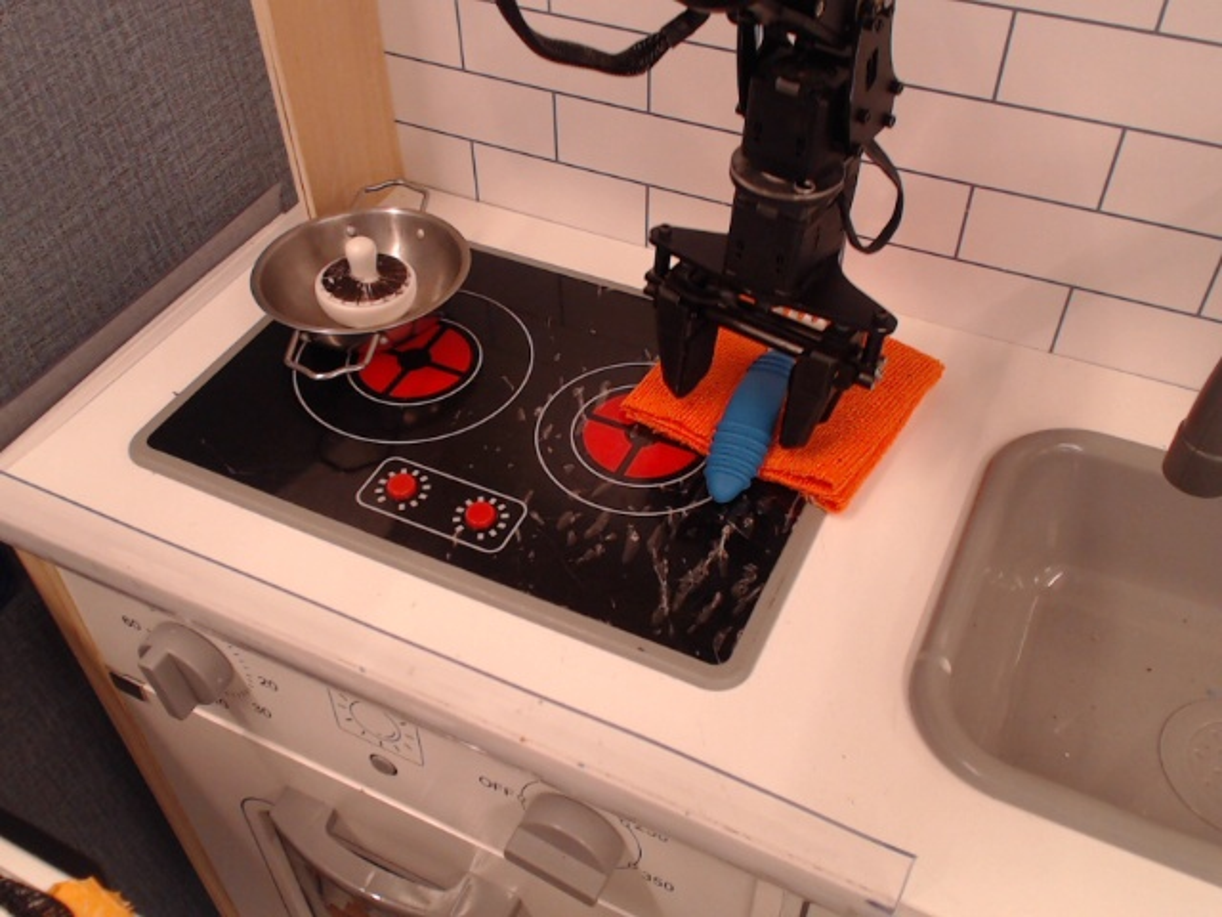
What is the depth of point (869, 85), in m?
0.38
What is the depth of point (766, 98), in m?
0.38
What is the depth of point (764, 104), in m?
0.39
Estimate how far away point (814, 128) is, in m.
0.38
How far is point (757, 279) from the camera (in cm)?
42.6
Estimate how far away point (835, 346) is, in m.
0.43
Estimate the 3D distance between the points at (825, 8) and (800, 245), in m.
0.09
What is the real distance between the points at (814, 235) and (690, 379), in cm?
9.0
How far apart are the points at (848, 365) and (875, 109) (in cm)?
9.2
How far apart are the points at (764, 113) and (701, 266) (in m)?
0.07
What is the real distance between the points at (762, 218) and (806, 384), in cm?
6.5
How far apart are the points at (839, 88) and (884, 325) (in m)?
0.09
